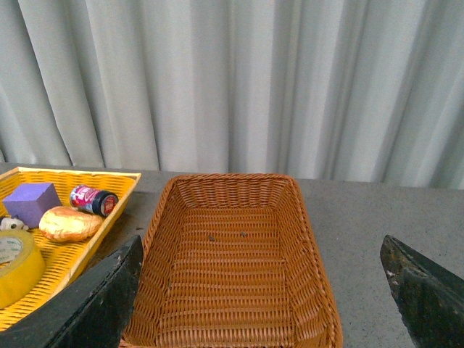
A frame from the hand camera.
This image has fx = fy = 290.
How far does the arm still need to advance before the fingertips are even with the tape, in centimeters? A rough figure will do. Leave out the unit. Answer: 18
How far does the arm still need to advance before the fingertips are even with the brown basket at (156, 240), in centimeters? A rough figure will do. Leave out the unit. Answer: 24
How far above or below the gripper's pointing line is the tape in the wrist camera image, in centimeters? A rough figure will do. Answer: down: 23
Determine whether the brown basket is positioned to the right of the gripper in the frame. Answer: no
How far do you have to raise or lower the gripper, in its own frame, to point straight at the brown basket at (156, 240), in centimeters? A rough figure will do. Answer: down: 22
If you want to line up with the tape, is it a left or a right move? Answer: left
